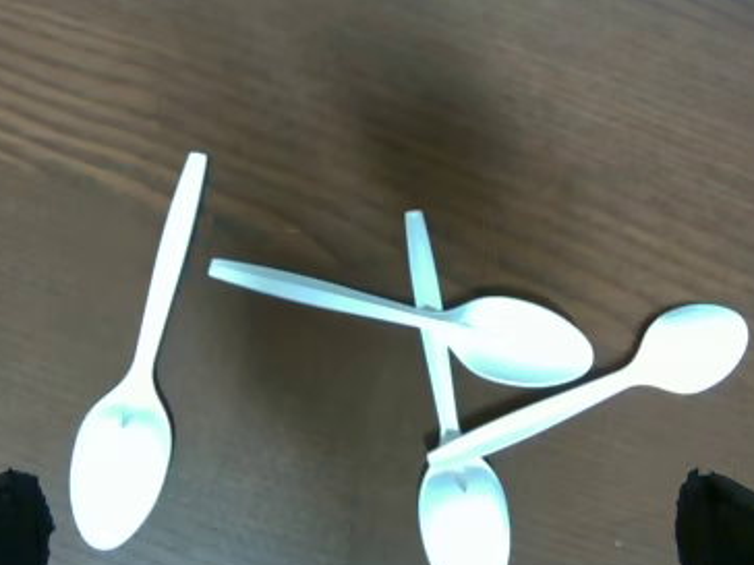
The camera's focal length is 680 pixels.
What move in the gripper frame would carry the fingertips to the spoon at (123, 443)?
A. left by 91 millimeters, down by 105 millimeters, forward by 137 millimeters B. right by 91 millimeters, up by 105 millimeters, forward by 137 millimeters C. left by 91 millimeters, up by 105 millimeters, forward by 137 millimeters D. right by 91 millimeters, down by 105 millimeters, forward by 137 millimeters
A.
